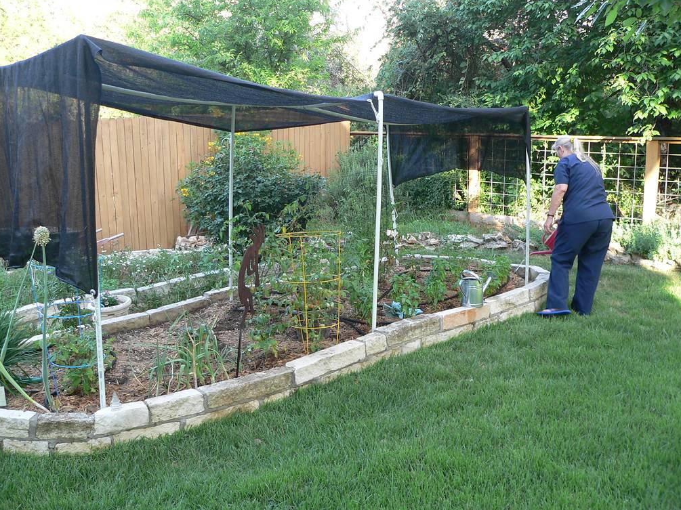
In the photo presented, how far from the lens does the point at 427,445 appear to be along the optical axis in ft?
10.6

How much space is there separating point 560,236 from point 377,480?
3609mm

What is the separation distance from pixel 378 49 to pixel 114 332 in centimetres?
2049

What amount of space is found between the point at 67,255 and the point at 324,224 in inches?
222

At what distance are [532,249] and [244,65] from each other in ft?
29.4

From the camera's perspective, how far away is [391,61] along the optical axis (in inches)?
576

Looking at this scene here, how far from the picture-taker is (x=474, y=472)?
2996 millimetres

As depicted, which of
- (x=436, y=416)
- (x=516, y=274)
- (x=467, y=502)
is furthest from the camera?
(x=516, y=274)

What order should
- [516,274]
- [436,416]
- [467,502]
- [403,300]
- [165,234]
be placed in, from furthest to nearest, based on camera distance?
[165,234]
[516,274]
[403,300]
[436,416]
[467,502]

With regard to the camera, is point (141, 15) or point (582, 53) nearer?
point (582, 53)

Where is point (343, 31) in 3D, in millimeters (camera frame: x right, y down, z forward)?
(97, -7928, 21361)

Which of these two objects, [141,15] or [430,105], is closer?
[430,105]

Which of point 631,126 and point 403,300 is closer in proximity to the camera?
point 403,300

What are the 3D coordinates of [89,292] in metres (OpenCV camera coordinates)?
(-1.34, 0.20, 3.23)

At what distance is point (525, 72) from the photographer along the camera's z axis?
38.3 feet

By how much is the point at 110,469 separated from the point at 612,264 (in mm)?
7061

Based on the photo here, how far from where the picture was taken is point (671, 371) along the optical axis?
425 centimetres

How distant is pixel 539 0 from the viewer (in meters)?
11.3

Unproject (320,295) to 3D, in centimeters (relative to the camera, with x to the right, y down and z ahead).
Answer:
(-15, 31, 454)

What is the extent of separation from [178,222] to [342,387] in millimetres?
6790

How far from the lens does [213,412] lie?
3.60 metres

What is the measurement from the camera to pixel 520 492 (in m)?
2.82

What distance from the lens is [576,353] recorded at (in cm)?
465
